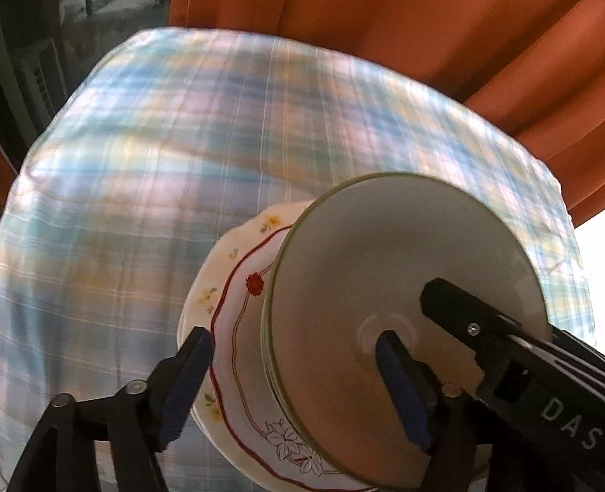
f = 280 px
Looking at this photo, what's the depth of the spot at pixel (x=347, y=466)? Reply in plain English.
Somewhere near 62 millimetres.

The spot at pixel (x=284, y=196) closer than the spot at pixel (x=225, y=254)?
No.

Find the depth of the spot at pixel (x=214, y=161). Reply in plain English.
That's 231 millimetres.

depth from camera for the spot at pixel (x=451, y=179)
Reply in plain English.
Looks like 350 millimetres.

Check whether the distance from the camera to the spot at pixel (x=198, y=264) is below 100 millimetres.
No.

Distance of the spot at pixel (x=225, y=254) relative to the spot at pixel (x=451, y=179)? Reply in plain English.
It's about 334 millimetres.

